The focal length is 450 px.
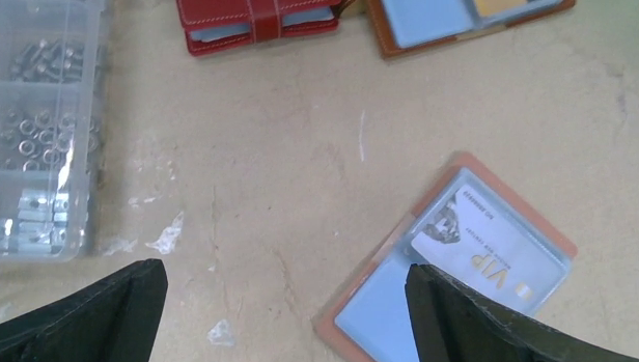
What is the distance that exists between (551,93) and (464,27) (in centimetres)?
8.3

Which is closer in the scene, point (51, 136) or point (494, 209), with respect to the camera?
point (51, 136)

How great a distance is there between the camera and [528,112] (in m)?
0.330

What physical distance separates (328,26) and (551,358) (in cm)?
27.5

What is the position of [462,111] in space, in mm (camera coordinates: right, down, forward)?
(102, -50, 324)

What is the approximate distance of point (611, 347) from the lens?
1.007 ft

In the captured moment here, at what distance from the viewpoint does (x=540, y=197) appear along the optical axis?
319 millimetres

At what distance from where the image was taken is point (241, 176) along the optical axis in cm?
29.7

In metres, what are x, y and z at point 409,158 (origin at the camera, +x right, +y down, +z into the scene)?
(0.062, -0.016, 0.313)

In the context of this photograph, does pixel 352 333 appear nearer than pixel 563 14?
Yes

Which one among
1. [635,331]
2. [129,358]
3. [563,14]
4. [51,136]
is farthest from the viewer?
[563,14]

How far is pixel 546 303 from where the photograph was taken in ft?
1.006

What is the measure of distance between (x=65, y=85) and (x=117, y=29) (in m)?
0.069

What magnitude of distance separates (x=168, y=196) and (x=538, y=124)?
26.7cm

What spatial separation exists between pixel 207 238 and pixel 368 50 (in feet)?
0.567

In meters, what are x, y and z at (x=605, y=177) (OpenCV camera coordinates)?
(0.209, -0.002, 0.328)

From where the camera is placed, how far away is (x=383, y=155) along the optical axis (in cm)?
31.1

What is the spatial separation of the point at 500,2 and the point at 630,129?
137 millimetres

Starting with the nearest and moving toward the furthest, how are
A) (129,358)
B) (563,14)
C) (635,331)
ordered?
(129,358), (635,331), (563,14)

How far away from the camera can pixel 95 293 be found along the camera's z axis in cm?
10.5

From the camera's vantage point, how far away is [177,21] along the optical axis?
1.018ft

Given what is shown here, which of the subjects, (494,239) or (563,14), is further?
(563,14)

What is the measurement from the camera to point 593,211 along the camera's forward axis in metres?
0.323
